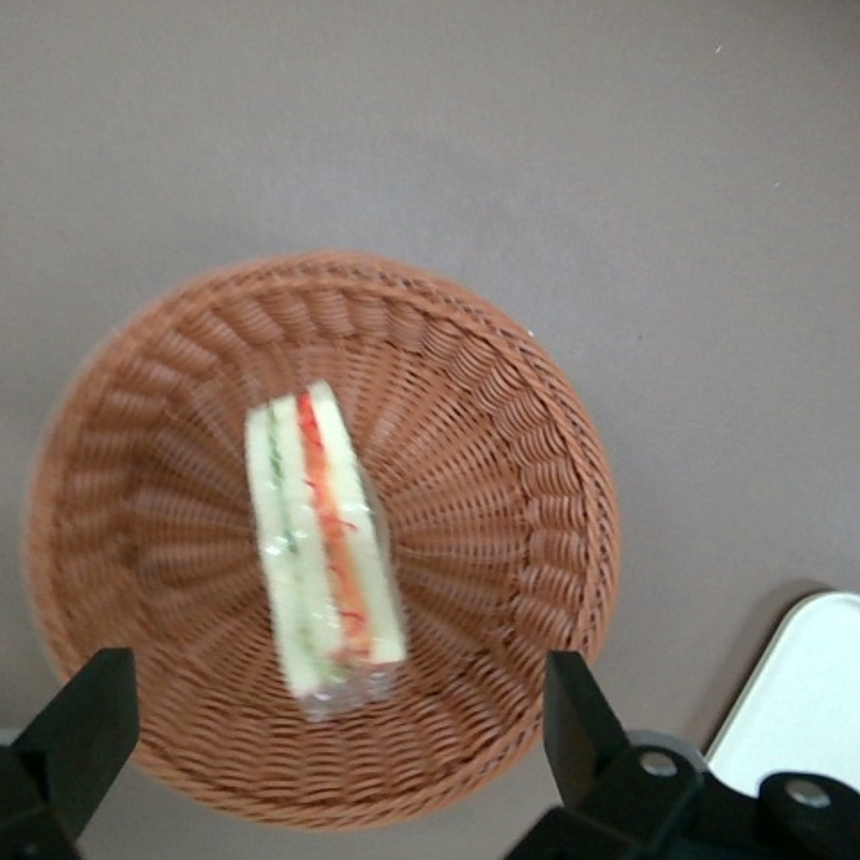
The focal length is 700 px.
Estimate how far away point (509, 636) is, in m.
0.384
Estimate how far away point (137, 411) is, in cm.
35.6
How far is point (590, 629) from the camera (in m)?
0.348
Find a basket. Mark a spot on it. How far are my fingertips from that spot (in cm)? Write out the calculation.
Where the fingertips would meet: pixel (345, 662), depth: about 16.3 cm
Basket: pixel (468, 520), depth: about 38.3 cm
Ahead = object depth - fingertip depth = 38.3 - 16.3 = 22.0 cm
Right of the fingertips: about 5.1 cm
Down from the fingertips: about -0.8 cm
Straight-line distance = sqrt(ahead^2 + right^2 + down^2) = sqrt(22.0^2 + 5.1^2 + (-0.8)^2) = 22.6 cm
